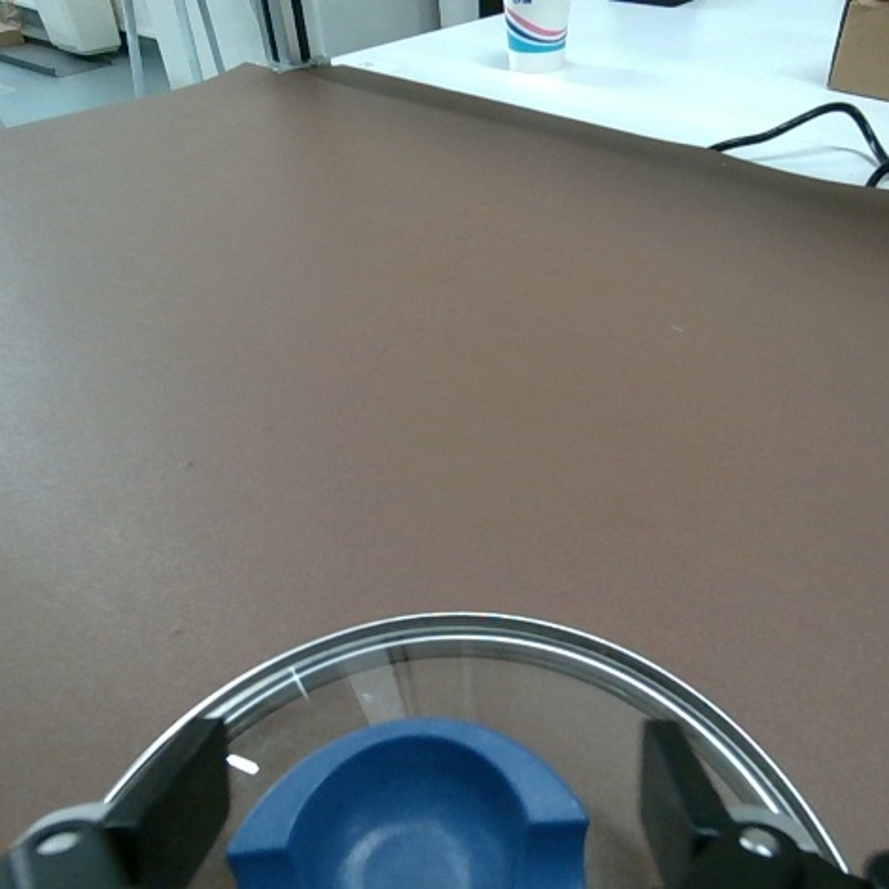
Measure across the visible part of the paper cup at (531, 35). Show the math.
Real size ≈ 5.4 cm
Endpoints: (507, 35), (566, 35)
Apparent size = 566 - 507 = 59 px
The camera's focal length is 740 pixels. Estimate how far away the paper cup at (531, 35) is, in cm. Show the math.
Distance = focal length · real size / apparent size = 740 · 5.4 / 59 = 67.7 cm
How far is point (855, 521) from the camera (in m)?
0.24
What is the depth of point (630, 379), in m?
0.30
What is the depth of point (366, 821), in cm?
14.6
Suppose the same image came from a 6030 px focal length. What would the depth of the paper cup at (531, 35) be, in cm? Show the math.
Distance = focal length · real size / apparent size = 6030 · 5.4 / 59 = 551.9 cm
